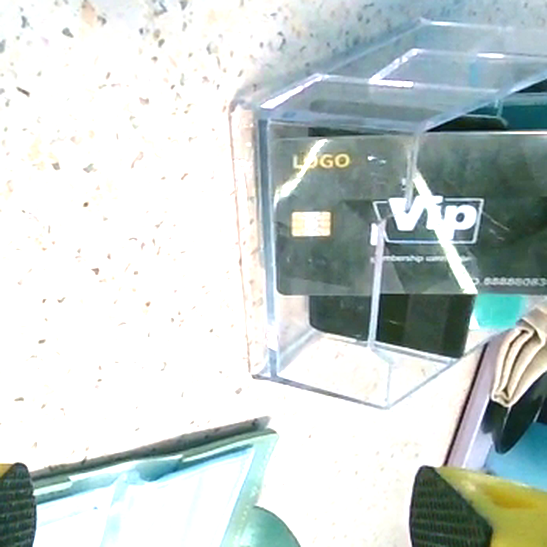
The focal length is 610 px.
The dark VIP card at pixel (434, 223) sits 114mm from the gripper's fingertips.
